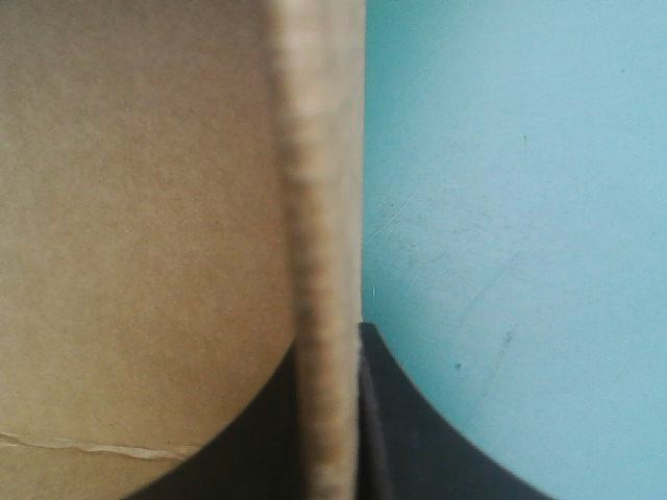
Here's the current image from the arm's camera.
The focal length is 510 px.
Query: Estimate how far from the lens the surface at <591, 364> is. Report lengths in centimetres. Return JSON.
Result: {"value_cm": 33.3}
Query: Where along the depth axis is the surface at <445, 101>, counting from the camera, in centimetres? Return JSON.
Result: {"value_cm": 40.8}
Query: Is the surface at <492, 299> nearer than 60 cm to the camera or not? Return JSON.
Result: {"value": true}
Query: For this image, determine the depth of the surface at <617, 277>. Report lengths in centimetres. Return JSON.
Result: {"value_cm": 34.7}
Query: depth check: the surface at <582, 467> vs the surface at <389, 424>, which is farther
Return JSON.
Result: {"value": "surface at <582, 467>"}
Query: Camera-to-surface at <453, 279> range, in centimetres? Return JSON.
Result: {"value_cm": 36.6}
